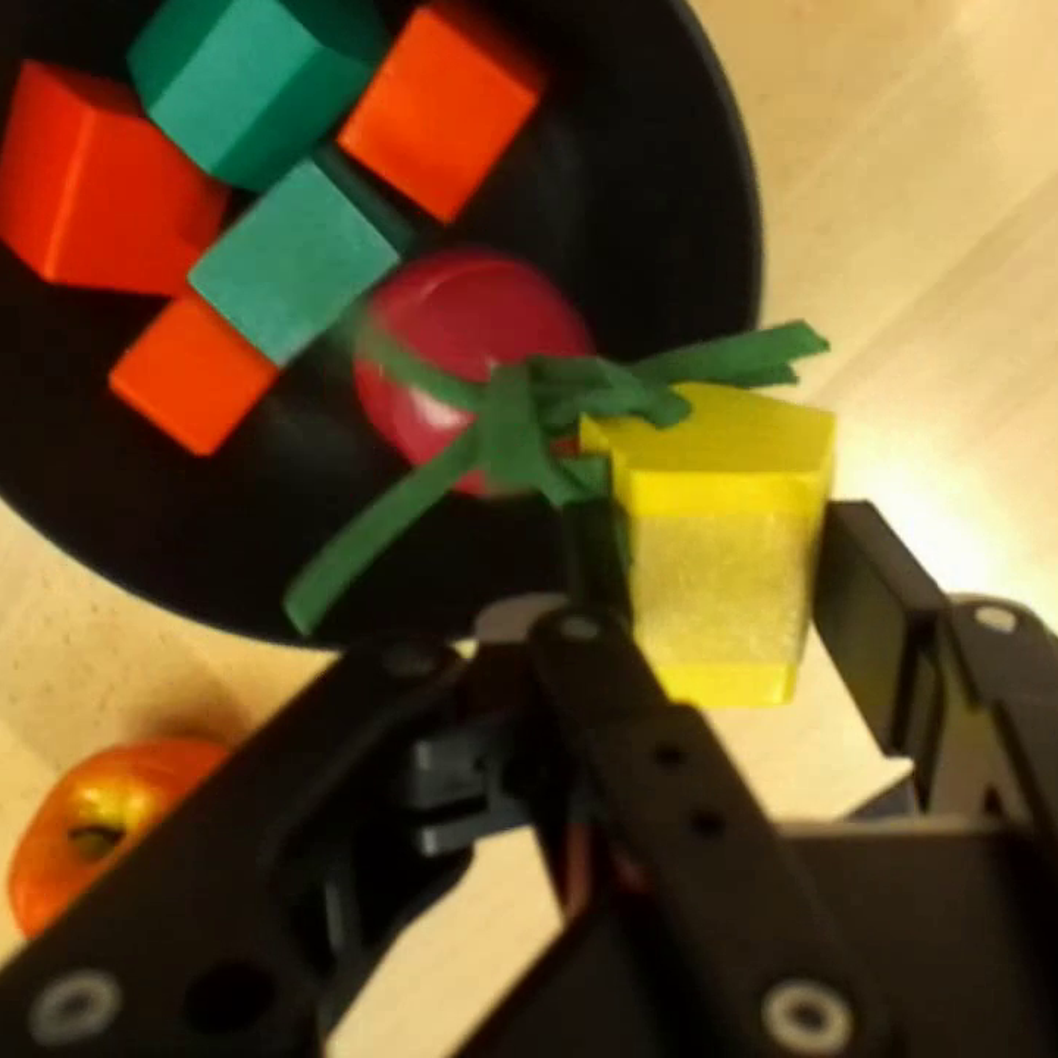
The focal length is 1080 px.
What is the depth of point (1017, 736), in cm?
9.8
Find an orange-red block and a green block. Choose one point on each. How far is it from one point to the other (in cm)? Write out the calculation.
Orange-red block: pixel (108, 207), depth ~ 21.5 cm
Green block: pixel (250, 68), depth ~ 19.9 cm
Gap across the image ~ 3.9 cm
Depth gap = 21.5 - 19.9 = 1.6 cm
Distance = sqrt(gap across the image**2 + depth gap**2) = sqrt(3.9**2 + 1.6**2) = 4.2 cm
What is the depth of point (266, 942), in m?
0.08
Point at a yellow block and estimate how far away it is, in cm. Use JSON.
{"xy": [720, 479], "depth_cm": 15.3}
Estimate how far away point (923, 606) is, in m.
0.14
